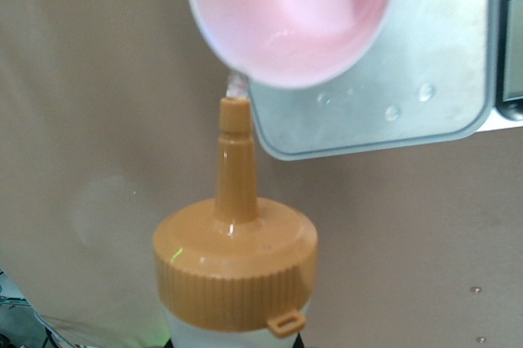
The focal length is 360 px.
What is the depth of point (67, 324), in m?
0.60
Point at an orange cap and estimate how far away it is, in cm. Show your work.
Location: (237, 252)
Edges: (227, 330), (248, 102)
Span in the image = sqrt((248 - 227)**2 + (330 - 102)**2) = 229 px
Real span ~ 5.9 cm
Distance = focal length * real span / span in the image = 360 * 5.9 / 229 = 9.3 cm
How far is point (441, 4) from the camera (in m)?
0.18
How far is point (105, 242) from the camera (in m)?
0.44
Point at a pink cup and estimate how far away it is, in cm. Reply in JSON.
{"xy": [291, 33], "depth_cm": 19.0}
